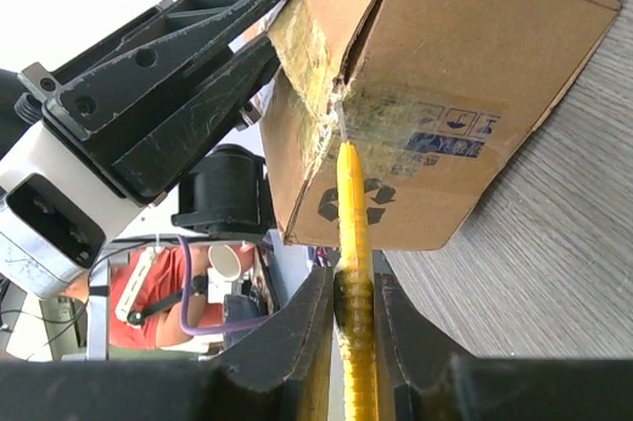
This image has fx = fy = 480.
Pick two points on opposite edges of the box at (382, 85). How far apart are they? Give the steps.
Physical size ≈ 13.4 cm
Edges: (277, 79), (560, 97)
Size in the image = √((560 - 277)² + (97 - 79)²) = 284 px
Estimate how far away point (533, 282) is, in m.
0.23
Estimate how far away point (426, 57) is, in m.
0.16
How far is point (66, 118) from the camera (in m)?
0.20
